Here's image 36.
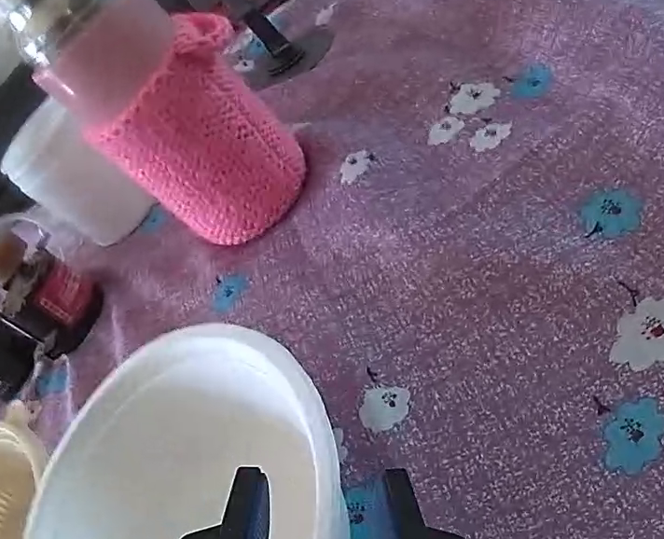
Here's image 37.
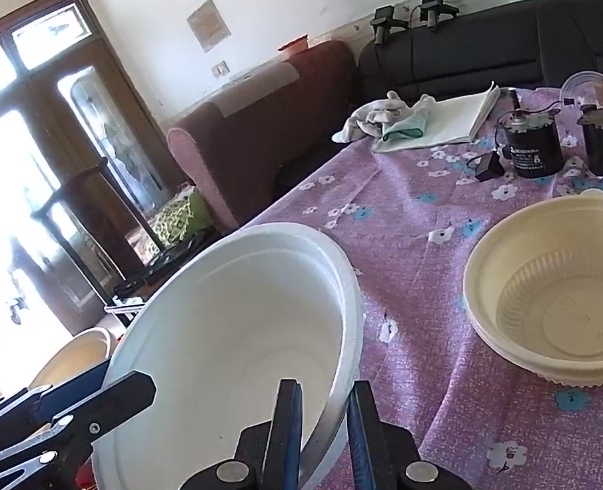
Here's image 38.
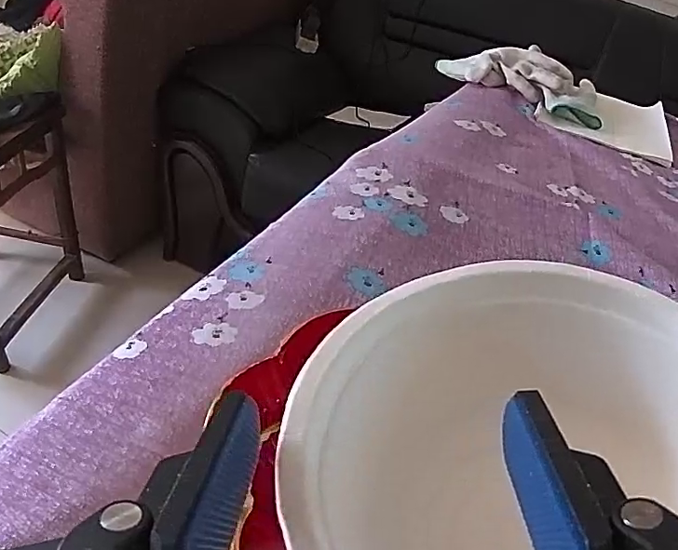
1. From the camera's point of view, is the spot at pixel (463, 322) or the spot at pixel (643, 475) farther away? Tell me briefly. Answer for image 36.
The spot at pixel (463, 322) is further away.
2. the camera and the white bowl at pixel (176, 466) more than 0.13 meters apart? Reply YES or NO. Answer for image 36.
YES.
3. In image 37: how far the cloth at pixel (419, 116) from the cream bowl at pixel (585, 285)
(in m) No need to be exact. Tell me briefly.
I get 0.47 meters.
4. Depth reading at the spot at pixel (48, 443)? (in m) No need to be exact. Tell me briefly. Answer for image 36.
It's 0.32 meters away.
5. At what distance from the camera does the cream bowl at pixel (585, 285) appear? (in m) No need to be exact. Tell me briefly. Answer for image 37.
Depth: 0.23 meters.
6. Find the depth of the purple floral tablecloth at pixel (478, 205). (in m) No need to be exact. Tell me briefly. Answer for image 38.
It's 0.41 meters away.
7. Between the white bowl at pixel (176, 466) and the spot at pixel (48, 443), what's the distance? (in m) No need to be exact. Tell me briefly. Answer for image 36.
Roughly 0.16 meters.
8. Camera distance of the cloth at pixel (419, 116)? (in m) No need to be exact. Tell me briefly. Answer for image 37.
The camera is 0.63 meters from the cloth at pixel (419, 116).
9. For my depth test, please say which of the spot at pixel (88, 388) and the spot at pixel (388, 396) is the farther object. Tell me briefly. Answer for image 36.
It's the spot at pixel (88, 388).
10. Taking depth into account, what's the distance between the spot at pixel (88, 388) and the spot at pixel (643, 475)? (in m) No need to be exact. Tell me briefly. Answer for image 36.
They're about 0.31 meters apart.
